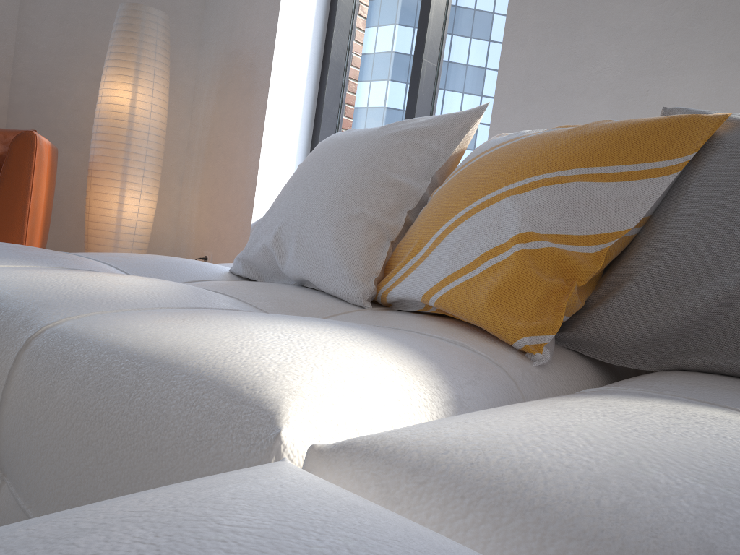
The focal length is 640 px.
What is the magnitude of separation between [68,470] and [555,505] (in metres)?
0.44

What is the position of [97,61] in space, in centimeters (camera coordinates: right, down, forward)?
(-153, -121, 359)

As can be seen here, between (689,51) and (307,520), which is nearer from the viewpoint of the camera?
(307,520)

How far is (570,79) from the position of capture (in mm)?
2230

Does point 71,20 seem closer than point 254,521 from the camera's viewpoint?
No

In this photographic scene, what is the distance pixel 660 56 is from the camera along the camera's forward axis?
2044 millimetres

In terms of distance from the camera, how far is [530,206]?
96 centimetres

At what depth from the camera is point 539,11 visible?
2.32 meters

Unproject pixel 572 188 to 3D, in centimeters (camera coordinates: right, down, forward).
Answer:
(30, -13, 96)

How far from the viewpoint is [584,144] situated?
3.29ft

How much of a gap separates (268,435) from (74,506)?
24 cm

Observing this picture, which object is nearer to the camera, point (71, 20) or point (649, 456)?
point (649, 456)

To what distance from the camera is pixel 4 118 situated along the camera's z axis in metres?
3.56

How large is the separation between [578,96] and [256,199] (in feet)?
5.56

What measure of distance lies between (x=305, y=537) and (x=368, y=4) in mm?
3595

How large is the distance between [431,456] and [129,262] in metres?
1.17

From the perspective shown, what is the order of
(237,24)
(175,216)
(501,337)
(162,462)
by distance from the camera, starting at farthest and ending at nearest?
(175,216) → (237,24) → (501,337) → (162,462)

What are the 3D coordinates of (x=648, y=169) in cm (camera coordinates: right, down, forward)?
(42, -16, 97)

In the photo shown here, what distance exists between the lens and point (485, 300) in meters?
0.90

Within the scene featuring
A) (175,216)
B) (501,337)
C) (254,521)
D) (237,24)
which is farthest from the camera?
(175,216)

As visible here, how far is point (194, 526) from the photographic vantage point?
0.23 m

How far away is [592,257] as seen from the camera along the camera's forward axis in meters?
0.94

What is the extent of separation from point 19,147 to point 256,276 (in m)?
1.56
